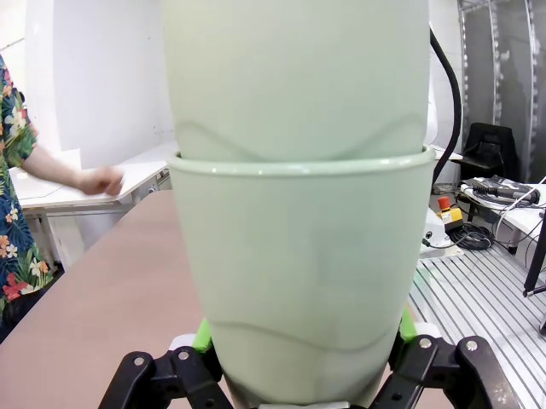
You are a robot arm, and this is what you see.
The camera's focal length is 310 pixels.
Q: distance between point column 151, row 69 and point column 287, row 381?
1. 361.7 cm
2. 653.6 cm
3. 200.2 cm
1

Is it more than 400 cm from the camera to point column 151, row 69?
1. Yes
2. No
2

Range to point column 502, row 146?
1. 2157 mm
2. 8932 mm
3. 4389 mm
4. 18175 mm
1

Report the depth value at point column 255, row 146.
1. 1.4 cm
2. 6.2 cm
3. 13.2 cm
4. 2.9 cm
2

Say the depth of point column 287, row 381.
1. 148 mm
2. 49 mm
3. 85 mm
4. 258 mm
3

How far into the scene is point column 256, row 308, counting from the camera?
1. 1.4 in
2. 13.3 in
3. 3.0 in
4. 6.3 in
3

